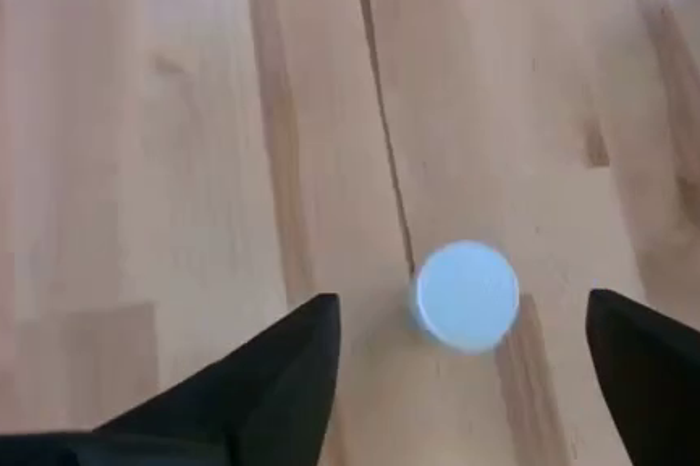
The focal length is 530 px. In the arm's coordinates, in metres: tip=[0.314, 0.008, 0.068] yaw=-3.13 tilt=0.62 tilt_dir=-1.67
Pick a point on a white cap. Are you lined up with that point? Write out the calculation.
White cap: at (466, 282)
Spot straight below the gripper: (465, 324)
Offset right in the picture ≈ 0.000 m
Offset up in the picture ≈ 0.010 m
Picture right, in the arm's axes = (cos(yaw), sin(yaw)) = (cos(-3.13), sin(-3.13)) = (-1.000, -0.012)
Picture up, in the arm's axes = (-sin(yaw), cos(yaw)) = (0.012, -1.000)
Move = offset right × picture right + offset up × picture up = 0.000 × (-1.000, -0.012) + 0.010 × (0.012, -1.000) = (0.000, -0.010) m
New position = tip + move = (0.314, 0.008) + (0.000, -0.010) = (0.314, -0.002) m
Length of the move = √(0.000² + (-0.010)²) = 0.010 m
Lined up (within 0.02 m)? 0.010 < 0.02, so yes
